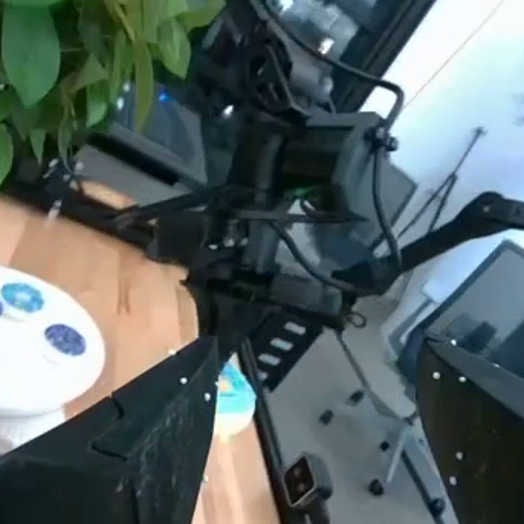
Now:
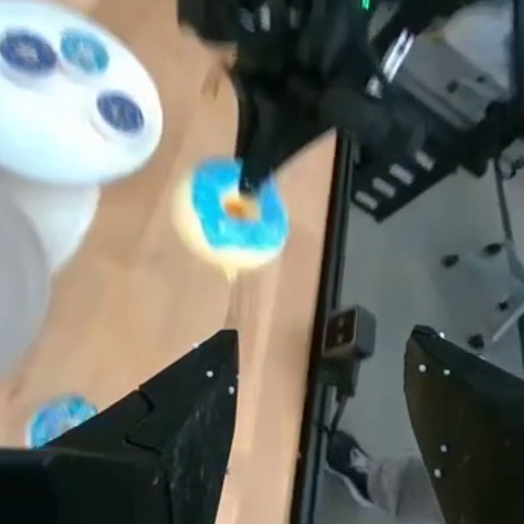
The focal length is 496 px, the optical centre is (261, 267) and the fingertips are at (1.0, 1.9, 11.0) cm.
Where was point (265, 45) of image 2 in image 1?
[218, 260]
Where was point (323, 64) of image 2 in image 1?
[258, 268]
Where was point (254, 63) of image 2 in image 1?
[209, 275]
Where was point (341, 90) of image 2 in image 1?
[282, 278]
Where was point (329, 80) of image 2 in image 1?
[269, 280]
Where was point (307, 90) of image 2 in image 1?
[251, 286]
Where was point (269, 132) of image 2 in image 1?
[229, 316]
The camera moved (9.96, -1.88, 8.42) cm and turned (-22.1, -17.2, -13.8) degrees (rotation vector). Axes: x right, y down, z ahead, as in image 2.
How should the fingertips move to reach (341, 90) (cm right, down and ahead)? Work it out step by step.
Same point in image 1: (282, 278)
Lens distortion: small
Without the rotation = (282, 278) rotated by (22.1, 17.2, 13.8) degrees = (467, 99)
Parallax in x = 467 − 341 = 126 px
Pixels from centre = 467 − 261 = 206 px
Depth = (focal length × move right − pixels from centre × move ahead) / parallax = (496 × 9.96 − 206 × 8.42) / 126 = (4940.16 − 1734.52) / 126 = 3205.64 / 126 = 25.4 cm
Right of the camera = (x − centre x) × depth / focal length = (341 − 261) × 25.4 / 496 = 4.1 cm
Down from the camera = (y − centre y) × depth / focal length = (90 − 267) × 25.4 / 496 = -9.1 cm
Offset = (right, down, depth) − fingertips = (4.1, -9.1, 25.4) − (1.0, 1.9, 11.0) = (3.1, -11.0, 14.4) cm
Is that point where the fingertips would close? no
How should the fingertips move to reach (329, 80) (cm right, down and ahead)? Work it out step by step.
Same point in image 1: (269, 280)
Lens distortion: small
Without the rotation = (269, 280) rotated by (22.1, 17.2, 13.8) degrees = (451, 98)
Parallax in x = 451 − 329 = 122 px
Pixels from centre = 451 − 261 = 190 px
Depth = (focal length × move right − pixels from centre × move ahead) / parallax = (496 × 9.96 − 190 × 8.42) / 122 = (4940.16 − 1599.8) / 122 = 3340.36 / 122 = 27.4 cm
Right of the camera = (x − centre x) × depth / focal length = (329 − 261) × 27.4 / 496 = 3.8 cm
Down from the camera = (y − centre y) × depth / focal length = (80 − 267) × 27.4 / 496 = -10.3 cm
Offset = (right, down, depth) − fingertips = (3.8, -10.3, 27.4) − (1.0, 1.9, 11.0) = (2.8, -12.2, 16.4) cm
Is that point where the fingertips would close? no
